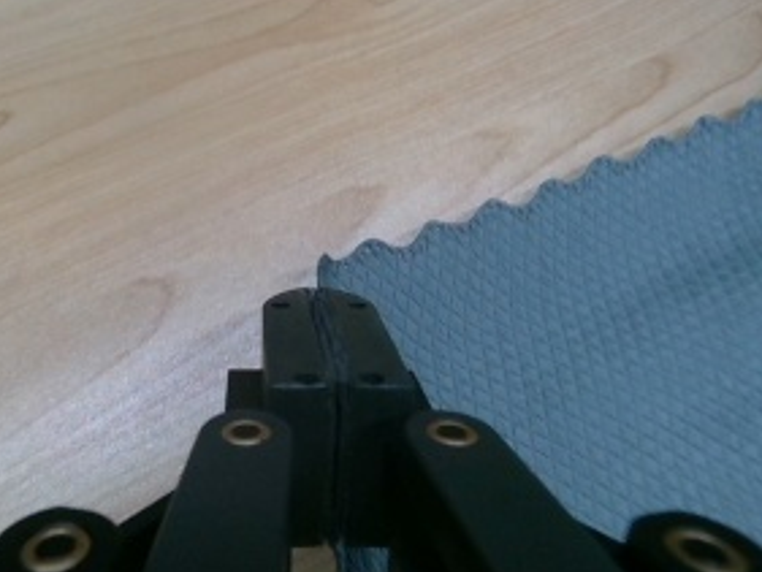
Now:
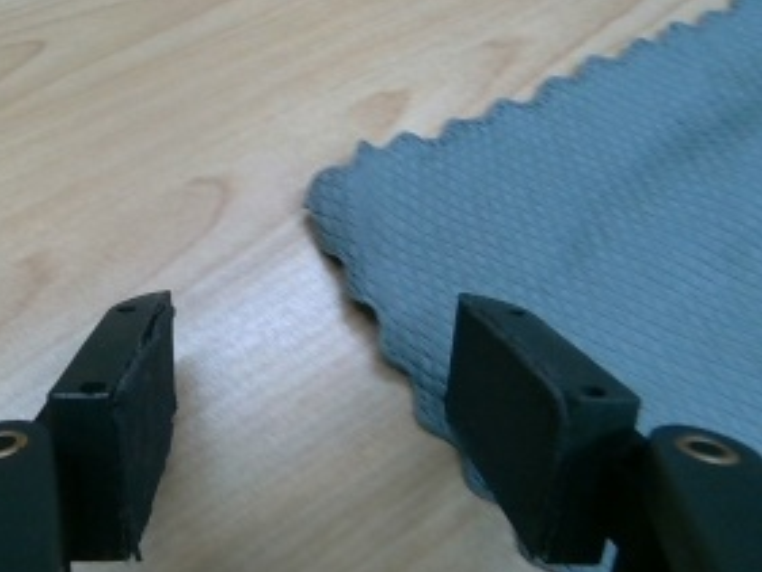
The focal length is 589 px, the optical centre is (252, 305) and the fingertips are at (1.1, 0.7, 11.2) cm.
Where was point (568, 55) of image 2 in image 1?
[568, 152]
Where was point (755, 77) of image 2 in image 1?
out of view
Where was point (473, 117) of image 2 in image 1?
[455, 222]
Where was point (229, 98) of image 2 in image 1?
[189, 186]
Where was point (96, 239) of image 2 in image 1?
[29, 342]
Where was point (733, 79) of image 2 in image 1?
[759, 195]
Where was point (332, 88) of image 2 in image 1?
[301, 179]
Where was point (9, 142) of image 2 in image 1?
out of view
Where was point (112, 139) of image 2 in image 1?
[62, 228]
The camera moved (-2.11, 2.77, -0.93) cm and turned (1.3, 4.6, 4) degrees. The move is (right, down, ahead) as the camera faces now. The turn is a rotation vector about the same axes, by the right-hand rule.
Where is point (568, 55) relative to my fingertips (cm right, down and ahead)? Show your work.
Same point in image 1: (568, 152)
Lens distortion: small
With the camera's turn undone = (568, 152) rotated by (-1.3, -4.6, -4) degrees = (498, 153)
Disparity in y = 153 − 55 = 98 px
Pixels from centre = 153 − 305 = -152 px
Depth = (focal length × move down − pixels from centre × move ahead) / disparity = (589 × 2.77 − (-152) × (-0.93)) / 98 = (1631.53 − 141.36) / 98 = 1490.17 / 98 = 15.2 cm
Right of the camera = (x − centre x) × depth / focal length = (568 − 252) × 15.2 / 589 = 8.2 cm
Down from the camera = (y − centre y) × depth / focal length = (55 − 305) × 15.2 / 589 = -6.5 cm
From the fingertips = (right, down, depth) − fingertips = (8.2, -6.5, 15.2) − (1.1, 0.7, 11.2) = (7.1, -7.2, 4.0) cm
Would the fingertips close on that exact spot? no
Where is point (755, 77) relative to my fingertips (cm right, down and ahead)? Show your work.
Same point in image 1: out of view, so can't triangulate
Depth ≈ 14.5 cm
Right of the camera = (x − centre x) × depth / focal length = (755 − 252) × 14.5 / 589 = 12.4 cm
Down from the camera = (y − centre y) × depth / focal length = (77 − 305) × 14.5 / 589 = -5.6 cm
From the fingertips = (right, down, depth) − fingertips = (12.4, -5.6, 14.5) − (1.1, 0.7, 11.2) = (11.3, -6.3, 3.3) cm
Would the fingertips close on that exact spot? no
